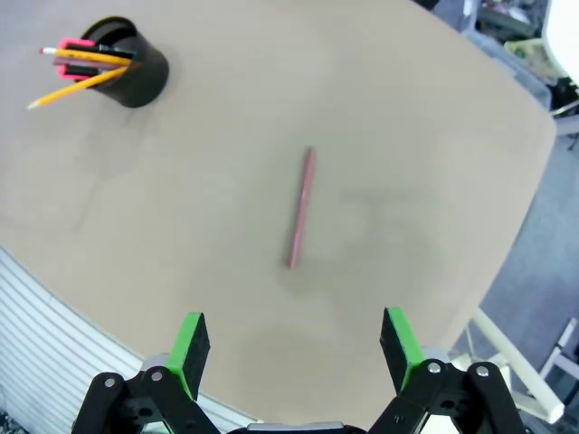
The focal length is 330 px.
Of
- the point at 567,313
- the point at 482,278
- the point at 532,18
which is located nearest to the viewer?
the point at 482,278

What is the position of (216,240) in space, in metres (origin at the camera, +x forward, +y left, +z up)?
(0.380, 0.086, -0.018)

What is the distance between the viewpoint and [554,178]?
131.3cm

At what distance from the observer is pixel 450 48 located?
0.356m

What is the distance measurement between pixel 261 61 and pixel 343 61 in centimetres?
9.9

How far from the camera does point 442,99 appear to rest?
0.364 m

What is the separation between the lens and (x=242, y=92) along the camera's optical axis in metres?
0.361

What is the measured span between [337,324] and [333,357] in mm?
48

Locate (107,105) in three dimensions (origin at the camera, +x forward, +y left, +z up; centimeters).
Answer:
(35.8, 23.5, 15.4)

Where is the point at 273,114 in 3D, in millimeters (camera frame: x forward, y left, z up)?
(365, 19, 128)

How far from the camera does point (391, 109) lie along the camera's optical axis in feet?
1.200

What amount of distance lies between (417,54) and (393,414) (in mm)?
411

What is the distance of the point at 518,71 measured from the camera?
1.157 metres

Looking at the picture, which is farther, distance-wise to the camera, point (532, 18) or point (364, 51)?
point (532, 18)

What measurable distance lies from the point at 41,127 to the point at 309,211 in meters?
0.398

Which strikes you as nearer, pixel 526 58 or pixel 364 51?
pixel 364 51

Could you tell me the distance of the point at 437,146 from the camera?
0.371 metres

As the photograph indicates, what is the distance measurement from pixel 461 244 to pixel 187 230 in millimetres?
345

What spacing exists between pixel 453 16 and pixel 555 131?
1280mm

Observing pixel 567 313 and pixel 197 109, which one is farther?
pixel 567 313

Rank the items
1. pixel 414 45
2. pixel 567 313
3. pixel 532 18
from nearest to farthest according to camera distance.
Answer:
pixel 414 45
pixel 532 18
pixel 567 313

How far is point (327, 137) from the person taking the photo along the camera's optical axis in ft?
1.209

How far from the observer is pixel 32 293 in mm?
524
